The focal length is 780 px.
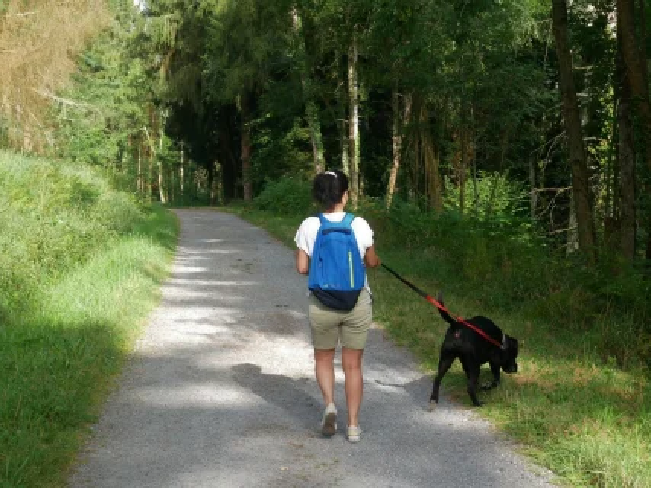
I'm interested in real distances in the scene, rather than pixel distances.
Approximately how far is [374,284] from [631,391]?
230 inches

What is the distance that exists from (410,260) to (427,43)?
13.9 ft

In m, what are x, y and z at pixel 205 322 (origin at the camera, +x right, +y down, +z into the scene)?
(-1.49, 0.97, 9.53)

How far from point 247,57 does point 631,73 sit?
24.1 m

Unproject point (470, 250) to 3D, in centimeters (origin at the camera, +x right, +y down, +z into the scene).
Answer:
(240, 11, 1316)

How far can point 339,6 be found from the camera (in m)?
22.0

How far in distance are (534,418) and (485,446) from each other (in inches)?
23.0

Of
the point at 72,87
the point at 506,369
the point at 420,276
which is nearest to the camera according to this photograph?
the point at 506,369

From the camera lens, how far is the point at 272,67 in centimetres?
3482

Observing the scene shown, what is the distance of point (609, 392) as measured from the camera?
21.7 ft

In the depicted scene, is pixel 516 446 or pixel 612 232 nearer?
pixel 516 446

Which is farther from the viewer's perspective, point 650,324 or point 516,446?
point 650,324

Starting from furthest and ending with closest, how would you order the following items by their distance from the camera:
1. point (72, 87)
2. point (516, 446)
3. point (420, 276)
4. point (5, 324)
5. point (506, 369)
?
point (72, 87) > point (420, 276) > point (5, 324) > point (506, 369) > point (516, 446)

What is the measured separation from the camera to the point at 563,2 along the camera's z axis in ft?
39.6

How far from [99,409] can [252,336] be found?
3128mm

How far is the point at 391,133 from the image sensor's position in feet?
108

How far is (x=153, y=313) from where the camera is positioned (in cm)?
990

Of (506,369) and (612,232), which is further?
(612,232)

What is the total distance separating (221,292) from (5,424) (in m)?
6.82

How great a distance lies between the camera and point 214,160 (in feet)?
164

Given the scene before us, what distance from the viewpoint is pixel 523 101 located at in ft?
50.3

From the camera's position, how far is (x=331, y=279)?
214 inches

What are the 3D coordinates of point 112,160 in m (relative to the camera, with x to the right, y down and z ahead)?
(-10.21, -3.98, 36.60)
